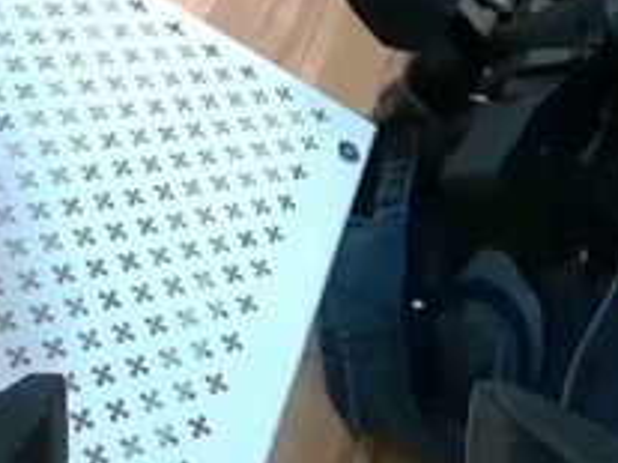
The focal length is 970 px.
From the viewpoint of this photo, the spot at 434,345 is 50cm away.
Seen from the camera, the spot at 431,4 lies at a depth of 40cm.
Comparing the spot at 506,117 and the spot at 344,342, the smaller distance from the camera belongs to the spot at 506,117.
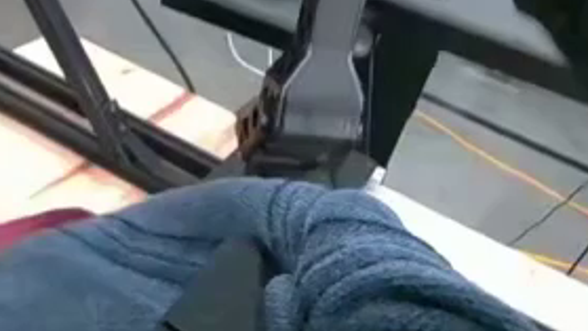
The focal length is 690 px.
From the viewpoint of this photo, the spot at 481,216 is 234cm away.
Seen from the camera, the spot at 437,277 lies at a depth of 8cm.
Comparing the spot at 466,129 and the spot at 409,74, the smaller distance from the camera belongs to the spot at 409,74.
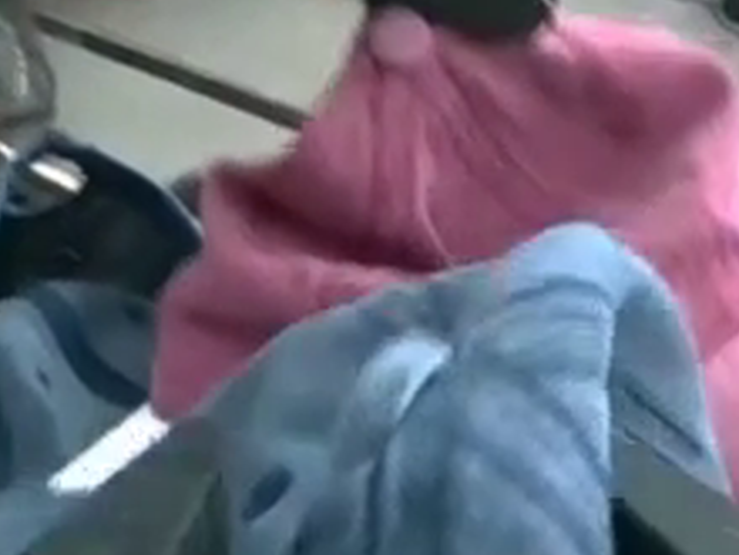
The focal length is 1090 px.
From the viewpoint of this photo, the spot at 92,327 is 51cm away.
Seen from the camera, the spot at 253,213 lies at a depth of 27cm.
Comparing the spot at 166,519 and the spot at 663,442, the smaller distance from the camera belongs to the spot at 166,519.
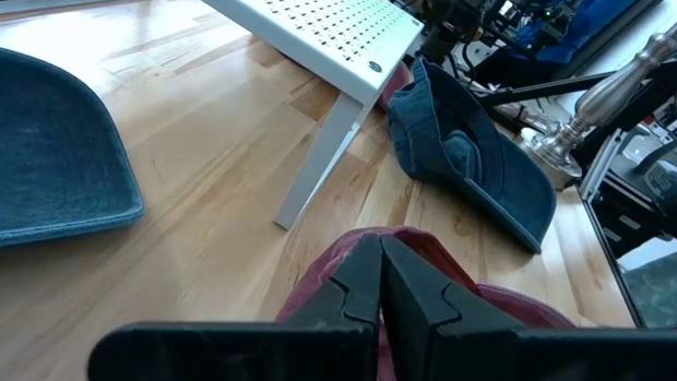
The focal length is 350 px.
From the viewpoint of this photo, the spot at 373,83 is 19cm away.
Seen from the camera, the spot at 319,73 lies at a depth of 20cm.
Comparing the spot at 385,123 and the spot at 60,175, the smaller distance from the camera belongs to the spot at 60,175.
